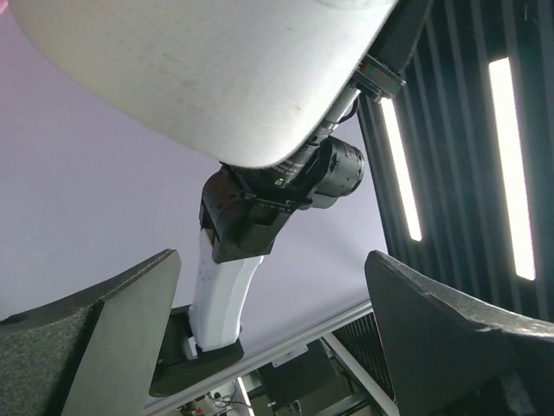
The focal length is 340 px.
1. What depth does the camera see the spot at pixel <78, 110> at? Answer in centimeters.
68.4 cm.
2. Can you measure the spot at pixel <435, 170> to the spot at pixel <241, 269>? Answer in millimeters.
2359 mm.
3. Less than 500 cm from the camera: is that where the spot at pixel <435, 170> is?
Yes.
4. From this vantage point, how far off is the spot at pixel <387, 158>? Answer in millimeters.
2781 mm.
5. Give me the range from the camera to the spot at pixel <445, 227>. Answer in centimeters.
242.0 cm.
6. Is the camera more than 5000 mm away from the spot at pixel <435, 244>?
No.
